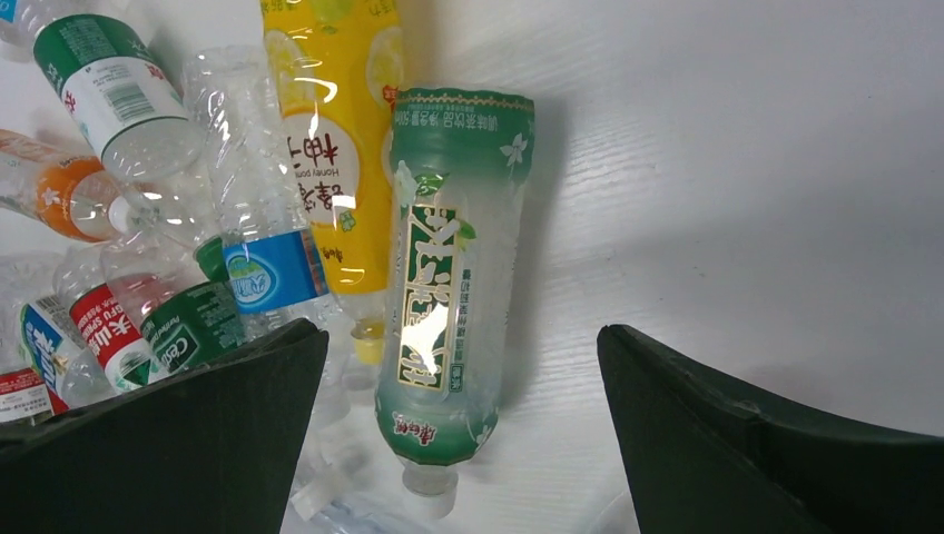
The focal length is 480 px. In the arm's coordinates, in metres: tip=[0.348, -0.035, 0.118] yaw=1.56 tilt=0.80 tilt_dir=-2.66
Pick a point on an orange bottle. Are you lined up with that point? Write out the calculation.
Orange bottle: at (57, 184)
Going straight down, the gripper lands at: (556, 264)
Gap right in the picture ≈ -0.339 m
Gap up in the picture ≈ 0.037 m
Picture right, in the arm's axes = (cos(yaw), sin(yaw)) = (cos(1.56), sin(1.56)) = (0.011, 1.000)
Picture up, in the arm's axes = (-sin(yaw), cos(yaw)) = (-1.000, 0.011)
Move = gap right * picture right + gap up * picture up = -0.339 * (0.011, 1.000) + 0.037 * (-1.000, 0.011) = (-0.041, -0.339) m
Target = tip + move = (0.348, -0.035) + (-0.041, -0.339) = (0.307, -0.374) m
Distance to move = sqrt((-0.041)^2 + (-0.339)^2) = 0.341 m
Lined up (within 0.02 m)? 0.341 >= 0.02, so no
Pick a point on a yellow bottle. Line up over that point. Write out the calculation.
Yellow bottle: at (332, 38)
Going straight down, the gripper lands at: (556, 264)
Gap right in the picture ≈ -0.086 m
Gap up in the picture ≈ 0.104 m
Picture right, in the arm's axes = (cos(yaw), sin(yaw)) = (cos(1.56), sin(1.56)) = (0.011, 1.000)
Picture up, in the arm's axes = (-sin(yaw), cos(yaw)) = (-1.000, 0.011)
Move = gap right * picture right + gap up * picture up = -0.086 * (0.011, 1.000) + 0.104 * (-1.000, 0.011) = (-0.105, -0.085) m
Target = tip + move = (0.348, -0.035) + (-0.105, -0.085) = (0.243, -0.120) m
Distance to move = sqrt((-0.105)^2 + (-0.085)^2) = 0.135 m
Lined up before the move (within 0.02 m)? 0.135 >= 0.02, so no
